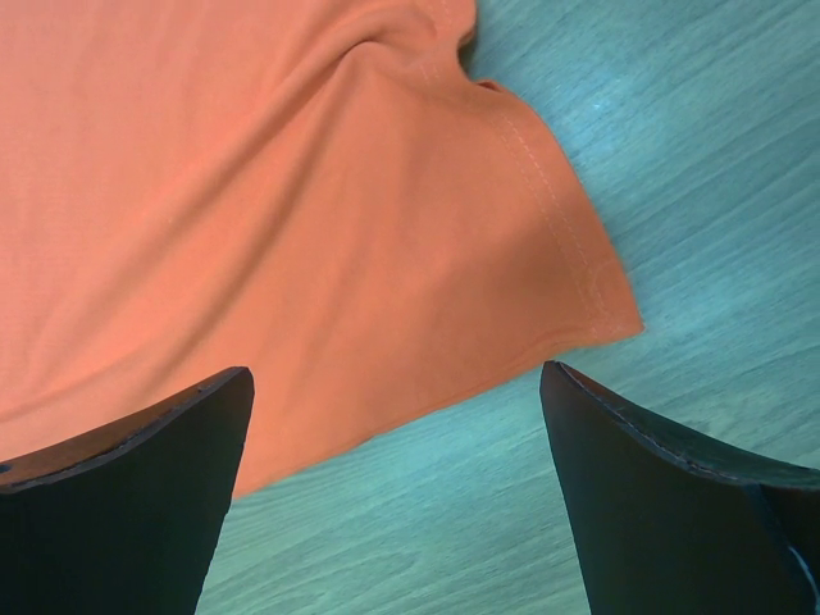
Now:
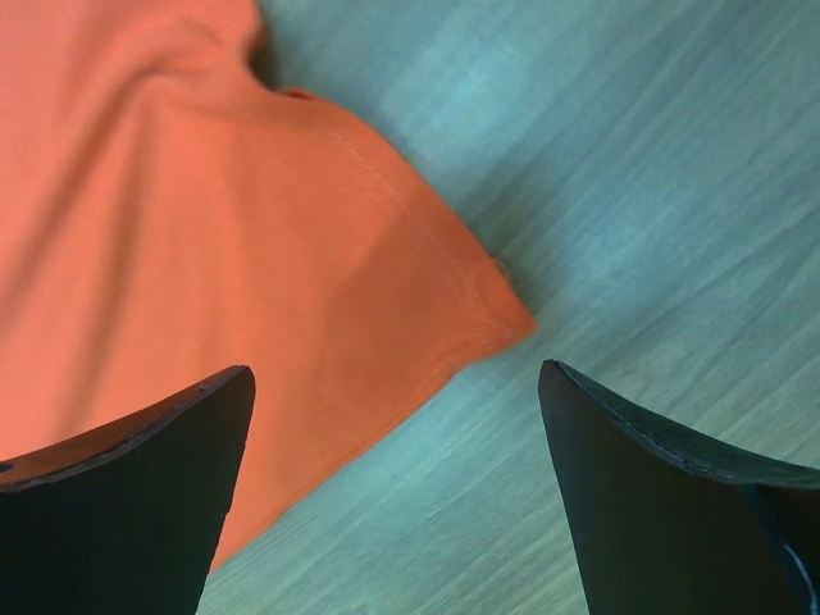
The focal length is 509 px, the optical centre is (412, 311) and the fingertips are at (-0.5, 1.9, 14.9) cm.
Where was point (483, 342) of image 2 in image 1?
[593, 331]
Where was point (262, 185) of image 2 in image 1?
[435, 153]
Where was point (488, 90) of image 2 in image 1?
[664, 125]
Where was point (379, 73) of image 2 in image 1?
[570, 89]
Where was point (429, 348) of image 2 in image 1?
[542, 327]
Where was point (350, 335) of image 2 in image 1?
[473, 297]
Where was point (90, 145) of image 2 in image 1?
[302, 91]
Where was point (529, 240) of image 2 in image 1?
[663, 265]
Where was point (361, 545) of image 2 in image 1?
[430, 498]
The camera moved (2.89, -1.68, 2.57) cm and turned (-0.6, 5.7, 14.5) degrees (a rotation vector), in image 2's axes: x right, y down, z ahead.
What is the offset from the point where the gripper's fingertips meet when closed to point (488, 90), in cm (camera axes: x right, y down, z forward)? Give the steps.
Same point in image 1: (664, 125)
Lens distortion: small
Without the rotation = (664, 125) rotated by (0.6, -5.7, -14.5) degrees = (553, 77)
Disparity in x = 553 - 488 = 65 px
Pixels from centre = 553 - 412 = 141 px
Depth = (focal length * move right - pixels from centre * move ahead) / disparity = (509 * 2.89 - 141 * 2.57) / 65 = (1471.01 - 362.37) / 65 = 1108.64 / 65 = 17.1 cm
Right of the camera = (x - centre x) * depth / focal length = (488 - 412) * 17.1 / 509 = 2.6 cm
Down from the camera = (y - centre y) * depth / focal length = (90 - 311) * 17.1 / 509 = -7.4 cm
Offset = (right, down, depth) - fingertips = (2.6, -7.4, 17.1) - (-0.5, 1.9, 14.9) = (3.1, -9.3, 2.2) cm
Between the fingers? no
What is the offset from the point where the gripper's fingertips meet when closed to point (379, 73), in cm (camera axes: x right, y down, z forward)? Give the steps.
Same point in image 1: (570, 89)
Lens distortion: small
Without the rotation = (570, 89) rotated by (0.6, -5.7, -14.5) degrees = (457, 61)
Disparity in x = 457 - 379 = 78 px
Pixels from centre = 457 - 412 = 45 px
Depth = (focal length * move right - pixels from centre * move ahead) / disparity = (509 * 2.89 - 45 * 2.57) / 78 = (1471.01 - 115.65) / 78 = 1355.36 / 78 = 17.4 cm
Right of the camera = (x - centre x) * depth / focal length = (379 - 412) * 17.4 / 509 = -1.1 cm
Down from the camera = (y - centre y) * depth / focal length = (73 - 311) * 17.4 / 509 = -8.1 cm
Offset = (right, down, depth) - fingertips = (-1.1, -8.1, 17.4) - (-0.5, 1.9, 14.9) = (-0.6, -10.0, 2.5) cm
Between the fingers? no
